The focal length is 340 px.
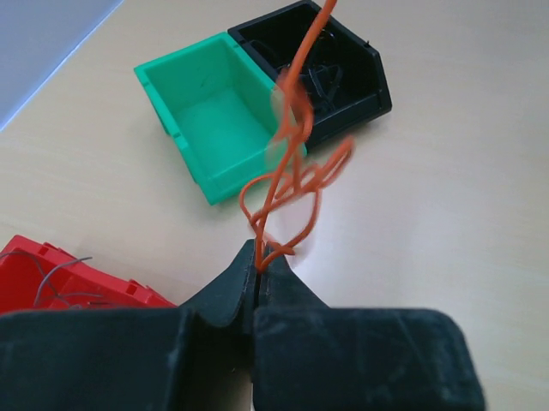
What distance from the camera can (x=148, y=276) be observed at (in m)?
0.338

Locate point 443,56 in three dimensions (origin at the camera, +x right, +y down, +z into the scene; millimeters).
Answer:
(238, -220, 476)

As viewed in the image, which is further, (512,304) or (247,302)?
(512,304)

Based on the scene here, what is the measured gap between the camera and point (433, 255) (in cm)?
33.2

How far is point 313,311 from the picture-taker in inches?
1.33

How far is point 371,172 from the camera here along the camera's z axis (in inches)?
15.17

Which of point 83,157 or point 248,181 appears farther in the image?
point 83,157

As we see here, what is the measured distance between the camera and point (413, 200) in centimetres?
36.4

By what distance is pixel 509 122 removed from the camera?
1.346 ft

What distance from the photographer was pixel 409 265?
1.077 feet

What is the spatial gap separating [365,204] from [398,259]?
6.9 cm

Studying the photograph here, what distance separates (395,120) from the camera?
42.2 centimetres

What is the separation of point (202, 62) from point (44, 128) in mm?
241

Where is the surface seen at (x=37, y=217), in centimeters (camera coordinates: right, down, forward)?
(-27.5, 0.8, 38.1)

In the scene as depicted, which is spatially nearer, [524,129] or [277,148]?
[277,148]

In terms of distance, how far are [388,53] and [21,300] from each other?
20.89 inches

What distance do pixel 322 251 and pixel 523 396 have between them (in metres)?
0.201

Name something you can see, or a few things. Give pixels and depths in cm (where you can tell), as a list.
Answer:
- red bin (51, 278)
- green bin (219, 111): 44.0 cm
